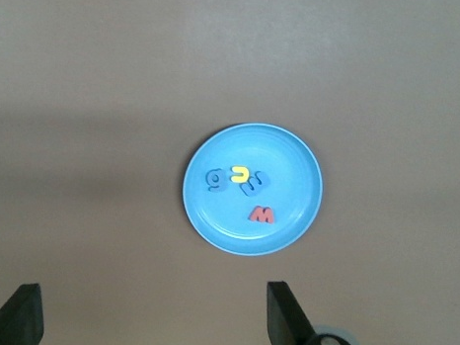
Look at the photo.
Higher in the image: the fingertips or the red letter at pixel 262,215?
The red letter at pixel 262,215.

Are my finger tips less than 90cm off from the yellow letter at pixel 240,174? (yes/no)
Yes.

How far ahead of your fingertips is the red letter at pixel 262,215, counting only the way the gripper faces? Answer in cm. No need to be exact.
~39cm.

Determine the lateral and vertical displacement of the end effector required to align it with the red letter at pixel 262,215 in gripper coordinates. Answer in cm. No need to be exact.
Right 13cm, down 8cm.

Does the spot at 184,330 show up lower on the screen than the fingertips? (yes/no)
Yes.

